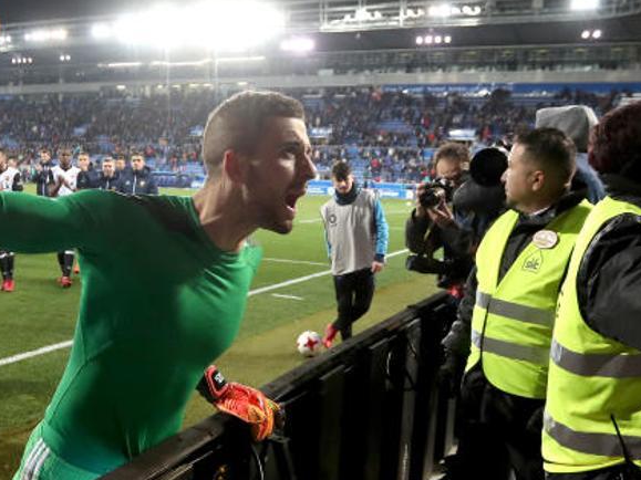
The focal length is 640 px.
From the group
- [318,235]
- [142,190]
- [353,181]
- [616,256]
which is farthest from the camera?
[318,235]

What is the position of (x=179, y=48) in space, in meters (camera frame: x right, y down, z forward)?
(-11.50, -15.69, 52.47)

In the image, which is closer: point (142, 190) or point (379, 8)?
point (142, 190)

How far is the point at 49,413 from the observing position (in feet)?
5.68

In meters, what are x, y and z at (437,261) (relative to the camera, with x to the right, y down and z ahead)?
(0.78, 0.14, 4.30)

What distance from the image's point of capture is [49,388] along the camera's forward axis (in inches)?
221

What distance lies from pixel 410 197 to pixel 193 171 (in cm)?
1371

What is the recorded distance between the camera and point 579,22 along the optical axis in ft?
118

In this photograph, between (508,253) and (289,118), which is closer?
(289,118)

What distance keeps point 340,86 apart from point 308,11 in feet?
27.4

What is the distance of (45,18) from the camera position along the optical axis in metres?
48.9

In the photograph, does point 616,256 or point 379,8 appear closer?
point 616,256

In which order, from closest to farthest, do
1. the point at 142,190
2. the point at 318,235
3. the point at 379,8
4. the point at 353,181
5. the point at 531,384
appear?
the point at 531,384 → the point at 353,181 → the point at 142,190 → the point at 318,235 → the point at 379,8

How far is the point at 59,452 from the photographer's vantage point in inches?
65.5

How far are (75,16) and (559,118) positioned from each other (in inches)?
2055

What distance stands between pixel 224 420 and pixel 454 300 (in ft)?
9.12

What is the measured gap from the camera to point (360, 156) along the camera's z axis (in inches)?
1603

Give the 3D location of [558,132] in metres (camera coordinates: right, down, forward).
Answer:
(1.06, -0.48, 2.92)

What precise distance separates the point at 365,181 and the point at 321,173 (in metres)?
3.80

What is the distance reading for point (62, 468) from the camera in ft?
5.44

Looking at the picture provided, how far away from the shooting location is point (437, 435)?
448 centimetres

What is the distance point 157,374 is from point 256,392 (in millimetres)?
481

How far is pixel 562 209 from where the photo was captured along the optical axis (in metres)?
2.86
